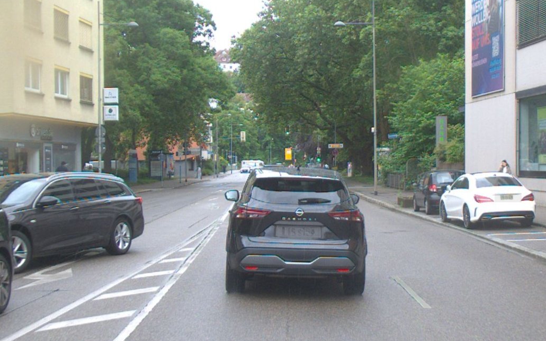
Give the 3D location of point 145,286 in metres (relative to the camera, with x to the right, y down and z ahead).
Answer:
(-1.80, 1.57, 12.22)

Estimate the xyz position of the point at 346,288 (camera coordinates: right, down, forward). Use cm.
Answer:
(88, 135, 1019)

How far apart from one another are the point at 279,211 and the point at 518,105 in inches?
932

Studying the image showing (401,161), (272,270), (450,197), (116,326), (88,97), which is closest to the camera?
(116,326)

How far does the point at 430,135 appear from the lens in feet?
160

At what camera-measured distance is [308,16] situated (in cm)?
6641

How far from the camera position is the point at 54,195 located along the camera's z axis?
47.6 ft

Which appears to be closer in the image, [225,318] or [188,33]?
[225,318]

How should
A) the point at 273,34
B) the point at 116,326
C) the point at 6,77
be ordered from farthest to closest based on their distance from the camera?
the point at 273,34
the point at 6,77
the point at 116,326

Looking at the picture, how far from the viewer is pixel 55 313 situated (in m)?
10.2

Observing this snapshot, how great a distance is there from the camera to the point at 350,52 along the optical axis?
229 feet

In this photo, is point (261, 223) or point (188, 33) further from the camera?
point (188, 33)

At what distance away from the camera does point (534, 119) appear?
32.3 meters

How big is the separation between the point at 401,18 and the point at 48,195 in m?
48.8

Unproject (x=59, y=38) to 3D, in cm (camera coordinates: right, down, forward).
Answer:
(-1080, -638, 4396)

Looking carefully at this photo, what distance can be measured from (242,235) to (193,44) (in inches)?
2587

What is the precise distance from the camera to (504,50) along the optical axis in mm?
33167

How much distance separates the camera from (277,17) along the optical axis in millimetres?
69299

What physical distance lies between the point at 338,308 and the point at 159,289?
290cm

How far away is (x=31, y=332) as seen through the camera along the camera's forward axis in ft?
30.2

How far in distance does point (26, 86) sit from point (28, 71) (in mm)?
719

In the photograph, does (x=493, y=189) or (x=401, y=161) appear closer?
(x=493, y=189)

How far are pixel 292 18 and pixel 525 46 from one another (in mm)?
40340
